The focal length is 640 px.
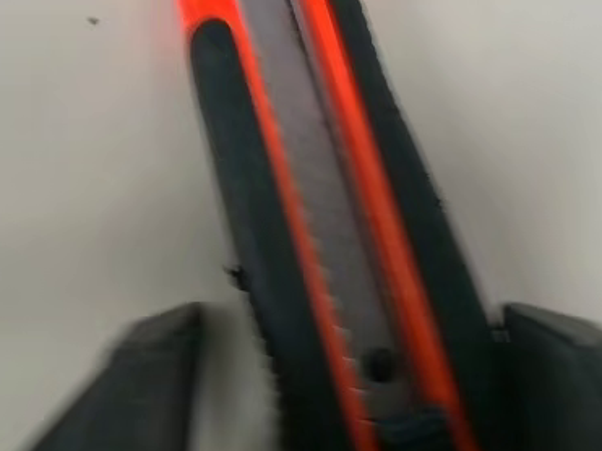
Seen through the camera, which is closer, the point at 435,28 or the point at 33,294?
the point at 33,294

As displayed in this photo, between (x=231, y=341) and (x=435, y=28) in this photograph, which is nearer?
(x=231, y=341)

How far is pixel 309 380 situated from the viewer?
0.09 m

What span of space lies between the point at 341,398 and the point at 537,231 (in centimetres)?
5.1

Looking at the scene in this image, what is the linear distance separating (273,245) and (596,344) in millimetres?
45

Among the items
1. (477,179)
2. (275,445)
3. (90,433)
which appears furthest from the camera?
(477,179)

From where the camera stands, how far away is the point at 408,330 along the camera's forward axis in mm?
92

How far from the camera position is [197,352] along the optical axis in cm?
9.6

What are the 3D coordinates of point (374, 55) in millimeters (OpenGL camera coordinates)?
(12, 27, -108)

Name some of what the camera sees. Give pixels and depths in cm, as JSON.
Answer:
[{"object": "orange-and-black utility knife", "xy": [344, 307], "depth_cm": 9.4}]

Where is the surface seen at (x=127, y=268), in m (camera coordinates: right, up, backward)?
(-0.028, -0.007, -0.102)

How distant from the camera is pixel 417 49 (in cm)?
12.1

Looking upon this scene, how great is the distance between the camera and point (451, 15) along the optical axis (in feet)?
0.41

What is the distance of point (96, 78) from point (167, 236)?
30mm

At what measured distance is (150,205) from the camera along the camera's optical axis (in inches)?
4.13

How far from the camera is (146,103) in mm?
110

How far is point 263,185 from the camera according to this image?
98 mm

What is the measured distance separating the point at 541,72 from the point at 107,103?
0.257ft
